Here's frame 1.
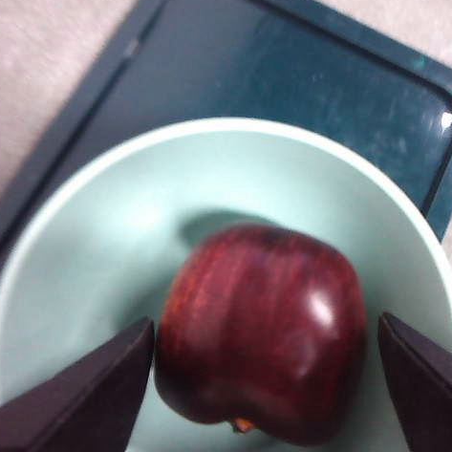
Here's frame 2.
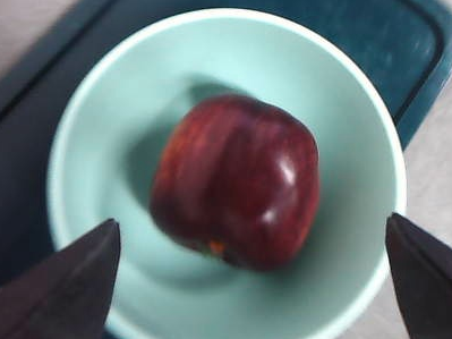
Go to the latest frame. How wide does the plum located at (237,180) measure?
0.064 meters
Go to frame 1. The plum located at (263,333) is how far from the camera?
0.104 meters
